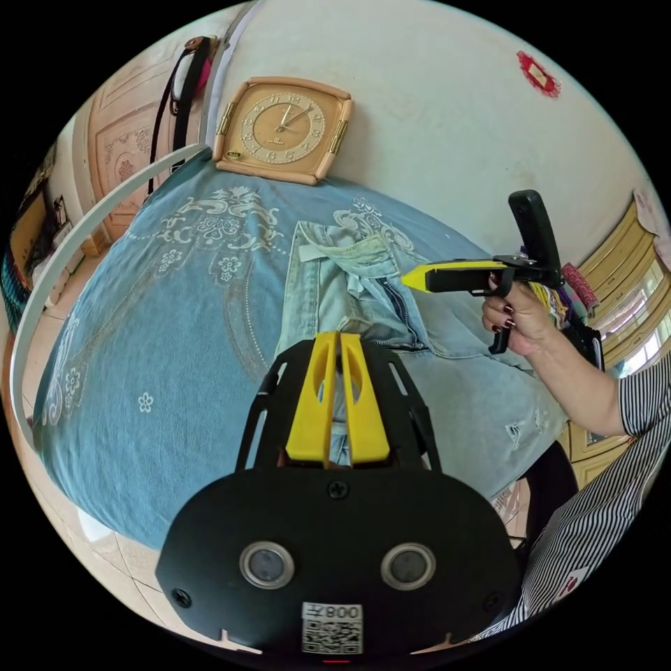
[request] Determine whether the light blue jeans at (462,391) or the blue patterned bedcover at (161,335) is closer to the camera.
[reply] blue patterned bedcover
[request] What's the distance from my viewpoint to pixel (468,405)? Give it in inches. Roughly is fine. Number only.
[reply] 12
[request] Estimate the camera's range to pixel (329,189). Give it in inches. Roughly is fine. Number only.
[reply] 21
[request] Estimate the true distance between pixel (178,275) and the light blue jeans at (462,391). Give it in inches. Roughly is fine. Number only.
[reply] 21
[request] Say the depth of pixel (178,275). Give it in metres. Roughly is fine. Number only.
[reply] 0.25
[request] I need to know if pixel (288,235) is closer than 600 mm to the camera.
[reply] yes
